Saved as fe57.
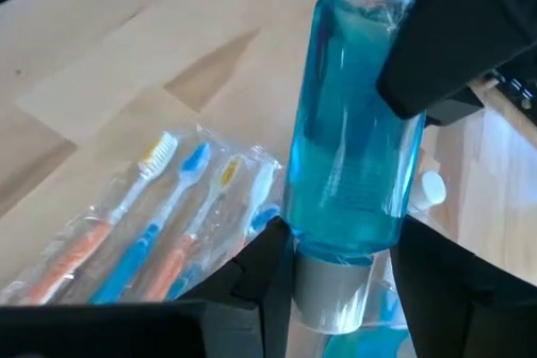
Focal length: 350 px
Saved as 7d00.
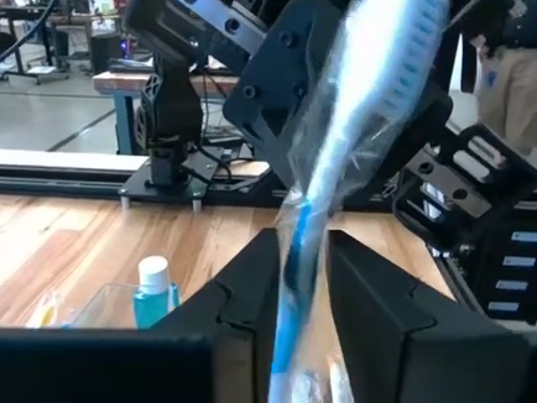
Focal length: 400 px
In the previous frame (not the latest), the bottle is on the right.
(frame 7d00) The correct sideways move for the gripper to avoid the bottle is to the right.
